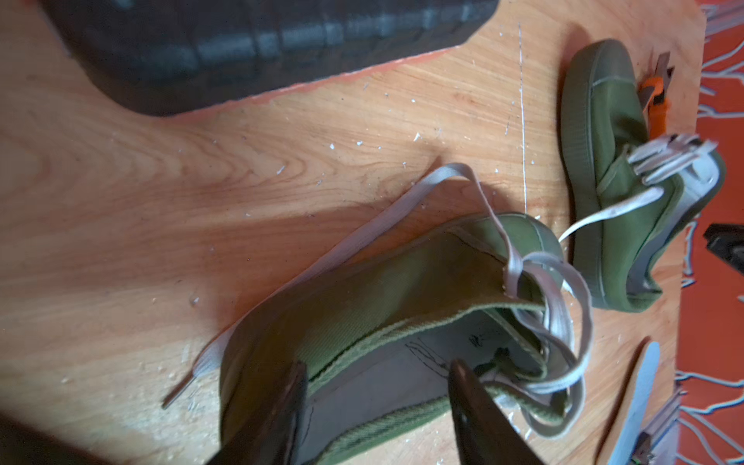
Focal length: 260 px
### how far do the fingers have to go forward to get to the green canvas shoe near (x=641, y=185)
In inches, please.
6.7 in or so.

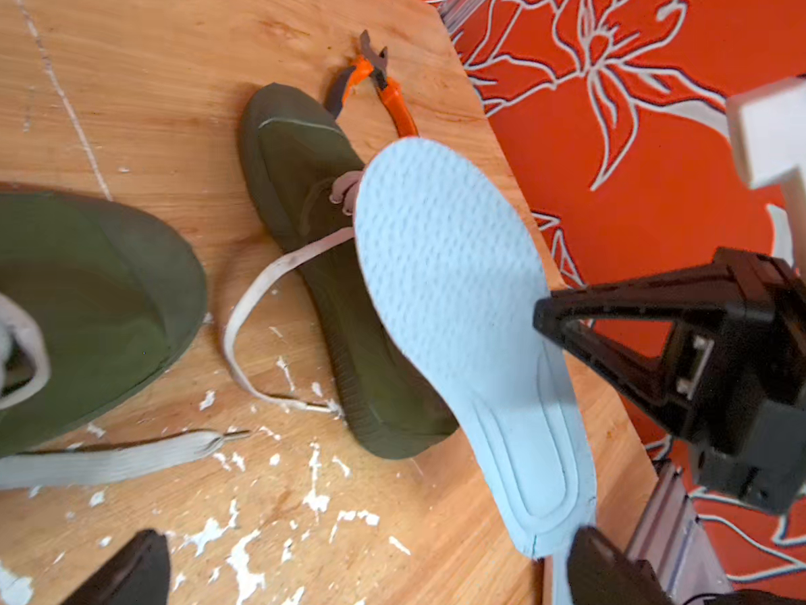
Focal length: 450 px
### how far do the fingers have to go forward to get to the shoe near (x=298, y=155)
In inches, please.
9.5 in or so.

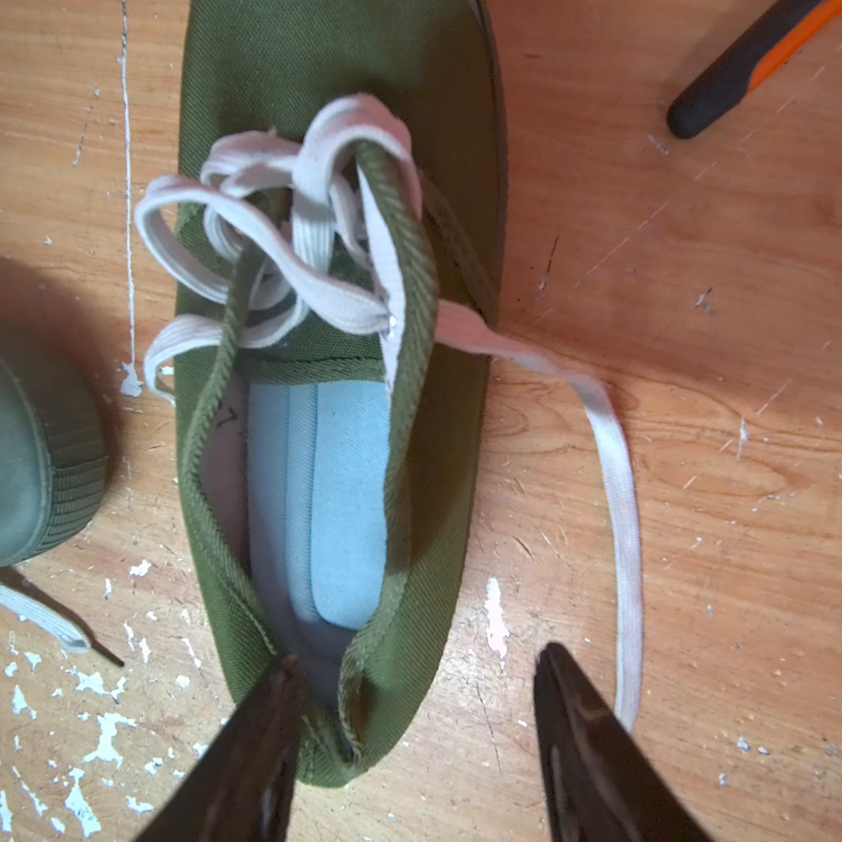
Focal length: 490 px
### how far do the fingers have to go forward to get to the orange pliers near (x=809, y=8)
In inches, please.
4.0 in or so.

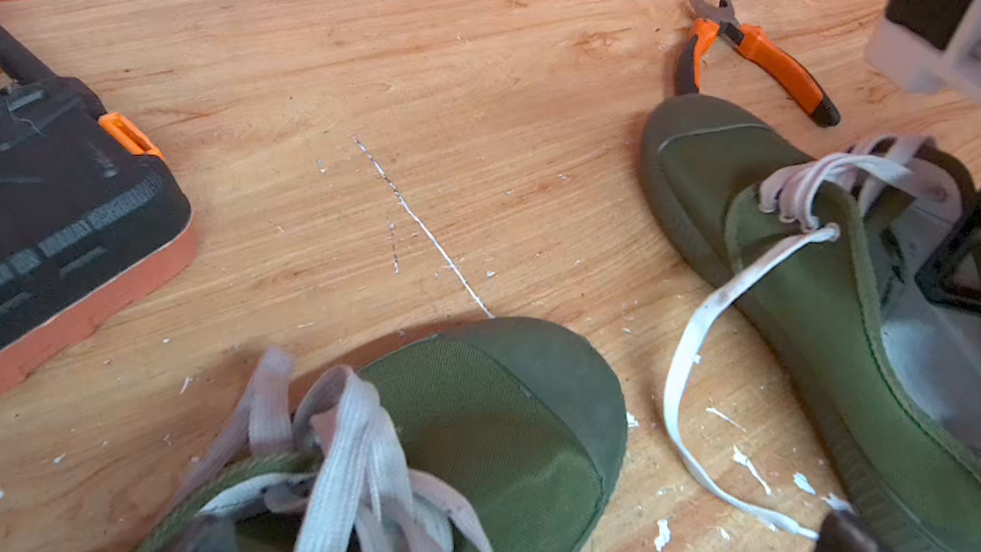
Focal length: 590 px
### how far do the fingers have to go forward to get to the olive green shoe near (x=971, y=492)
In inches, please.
3.3 in or so.

